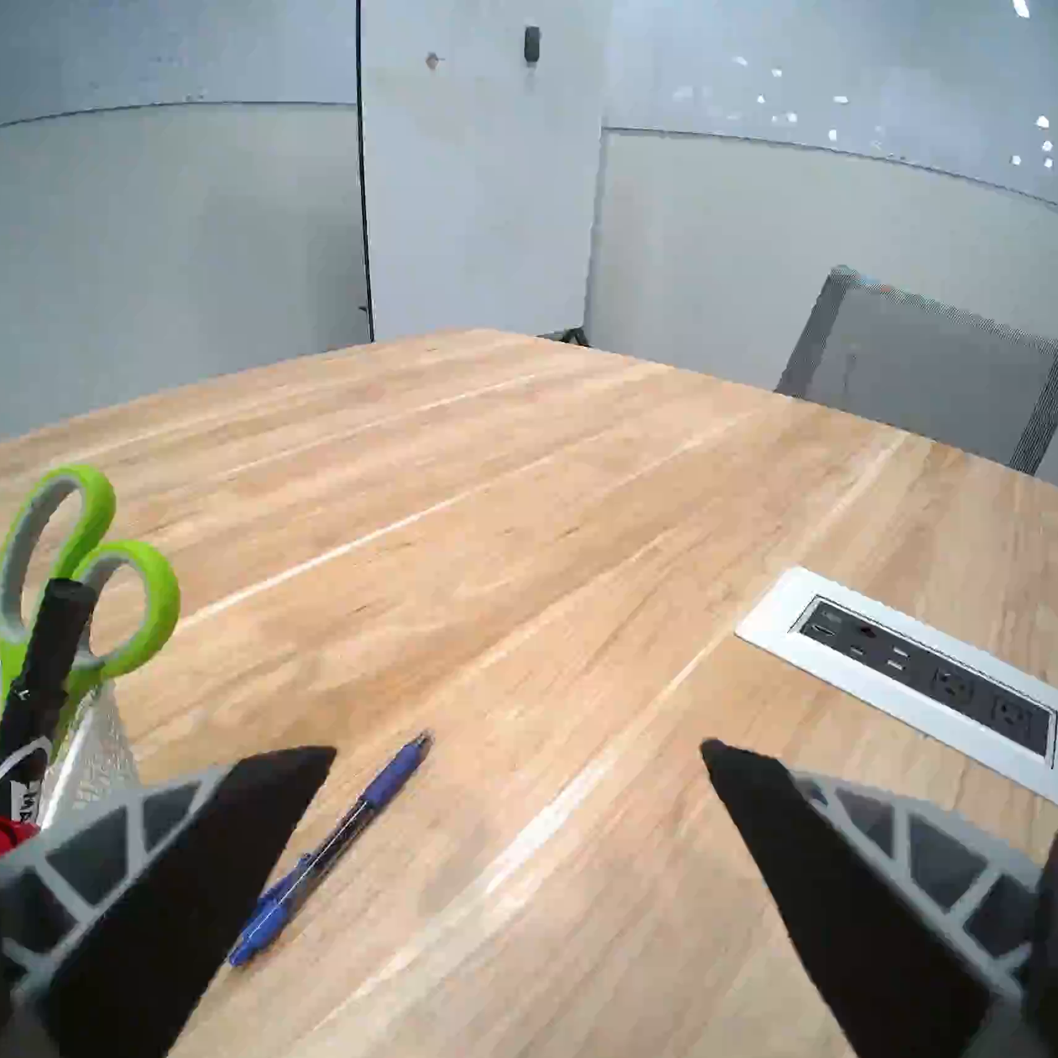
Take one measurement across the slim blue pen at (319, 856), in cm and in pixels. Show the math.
True span ~ 13.8 cm
Opposite edges: (229, 964), (424, 732)
Span in the image = sqrt((424 - 229)**2 + (964 - 732)**2) = 303 px
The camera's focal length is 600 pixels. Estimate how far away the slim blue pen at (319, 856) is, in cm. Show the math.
Distance = focal length * true span / span in the image = 600 * 13.8 / 303 = 27.3 cm
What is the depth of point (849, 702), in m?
0.362
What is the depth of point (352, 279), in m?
2.221
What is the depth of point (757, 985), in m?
0.227
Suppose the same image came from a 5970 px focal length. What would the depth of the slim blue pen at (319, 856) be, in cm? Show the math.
Distance = focal length * true span / span in the image = 5970 * 13.8 / 303 = 271.9 cm
